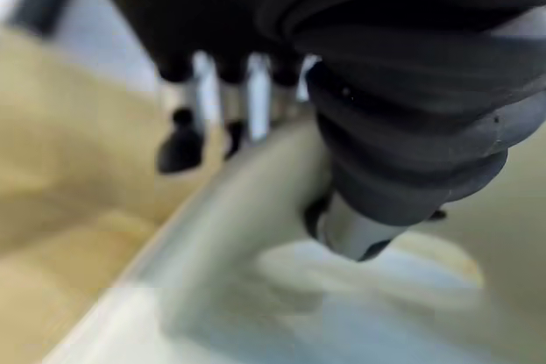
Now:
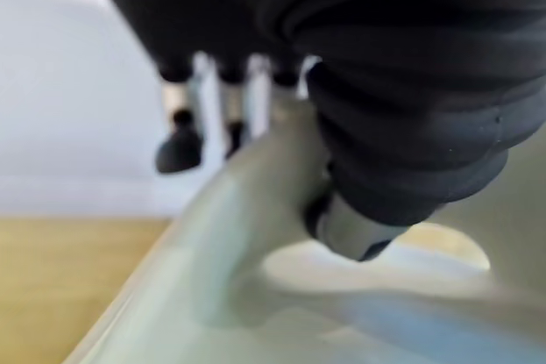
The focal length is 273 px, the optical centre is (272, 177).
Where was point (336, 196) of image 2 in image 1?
on the gripper
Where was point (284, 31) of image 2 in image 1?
on the gripper
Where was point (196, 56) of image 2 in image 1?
on the gripper
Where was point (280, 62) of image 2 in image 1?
on the gripper
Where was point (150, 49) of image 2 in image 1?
on the gripper
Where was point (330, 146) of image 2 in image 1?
on the gripper
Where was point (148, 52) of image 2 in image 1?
on the gripper
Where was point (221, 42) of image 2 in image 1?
on the gripper
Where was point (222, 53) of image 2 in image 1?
on the gripper
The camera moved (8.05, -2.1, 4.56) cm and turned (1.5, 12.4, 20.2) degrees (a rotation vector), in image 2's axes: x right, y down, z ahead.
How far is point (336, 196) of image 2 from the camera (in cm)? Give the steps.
In image 1: it moves with the camera, so can't triangulate
Estimated depth ≈ 9.7 cm
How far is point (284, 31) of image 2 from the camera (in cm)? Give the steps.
In image 1: it moves with the camera, so can't triangulate
Estimated depth ≈ 6.9 cm
